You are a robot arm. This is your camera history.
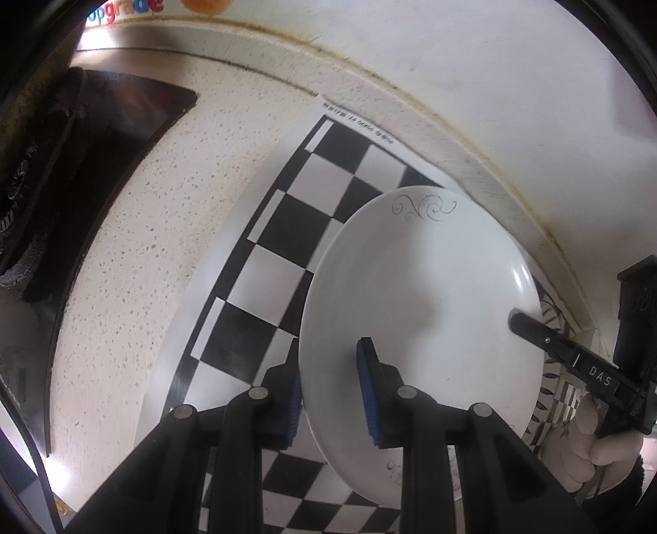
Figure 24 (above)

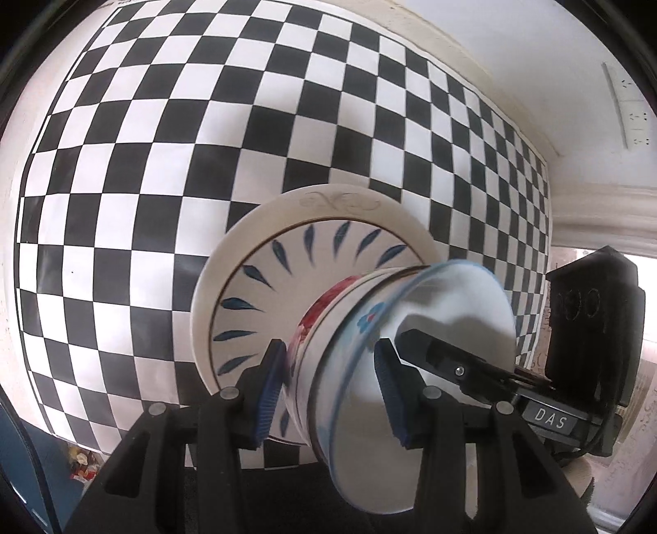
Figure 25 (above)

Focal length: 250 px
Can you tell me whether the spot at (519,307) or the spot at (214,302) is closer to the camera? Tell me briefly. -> The spot at (214,302) is the nearer one.
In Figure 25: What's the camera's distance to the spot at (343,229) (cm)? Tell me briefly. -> Its depth is about 16.0 cm.
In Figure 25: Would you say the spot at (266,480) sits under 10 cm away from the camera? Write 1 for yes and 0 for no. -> 0
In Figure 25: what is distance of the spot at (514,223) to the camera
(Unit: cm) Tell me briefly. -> It's about 31.6 cm away.
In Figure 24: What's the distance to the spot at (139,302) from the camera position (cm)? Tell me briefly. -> The camera is 17.8 cm from the spot at (139,302).
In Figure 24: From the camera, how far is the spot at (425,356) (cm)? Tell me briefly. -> About 16.9 cm.
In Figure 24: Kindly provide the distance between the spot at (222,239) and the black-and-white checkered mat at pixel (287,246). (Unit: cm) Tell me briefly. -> roughly 6.1 cm
